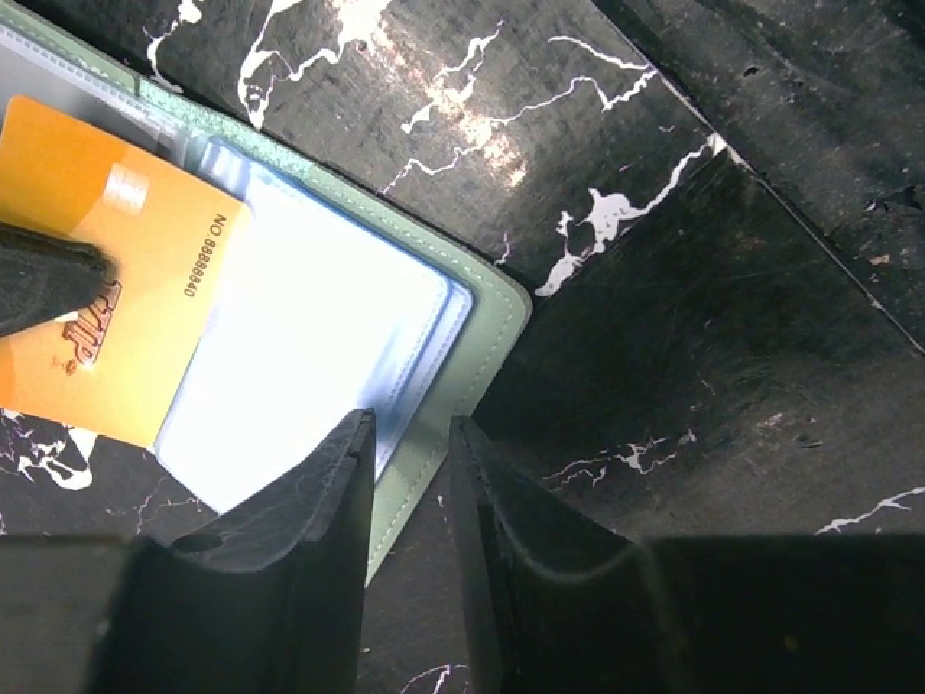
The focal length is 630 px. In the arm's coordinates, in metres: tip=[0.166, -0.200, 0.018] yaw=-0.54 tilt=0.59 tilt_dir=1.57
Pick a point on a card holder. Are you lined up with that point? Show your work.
Card holder: pixel (467, 333)
Spot straight below the gripper: (412, 423)
Gap right in the image ~ 0.013 m
Gap up in the image ~ 0.025 m
Image right, in the arm's axes = (cos(yaw), sin(yaw)) = (cos(-0.54), sin(-0.54)) = (0.858, -0.514)
Image up, in the arm's axes = (-sin(yaw), cos(yaw)) = (0.514, 0.858)
Move = gap right * image right + gap up * image up = 0.013 * (0.858, -0.514) + 0.025 * (0.514, 0.858) = (0.024, 0.015) m
New position = tip + move = (0.166, -0.200) + (0.024, 0.015) = (0.190, -0.185) m
Distance to move = sqrt(0.024**2 + 0.015**2) = 0.028 m
Lined up (within 0.02 m)? 0.028 >= 0.02, so no
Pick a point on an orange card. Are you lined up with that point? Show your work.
Orange card: pixel (87, 372)
Spot straight below the gripper: (412, 423)
Gap right in the image ~ -0.087 m
Gap up in the image ~ 0.006 m
Image right, in the arm's axes = (cos(yaw), sin(yaw)) = (cos(-0.54), sin(-0.54)) = (0.858, -0.514)
Image up, in the arm's axes = (-sin(yaw), cos(yaw)) = (0.514, 0.858)
Move = gap right * image right + gap up * image up = -0.087 * (0.858, -0.514) + 0.006 * (0.514, 0.858) = (-0.072, 0.050) m
New position = tip + move = (0.166, -0.200) + (-0.072, 0.050) = (0.094, -0.150) m
Distance to move = sqrt((-0.072)**2 + 0.050**2) = 0.088 m
Lined up (within 0.02 m)? 0.088 >= 0.02, so no
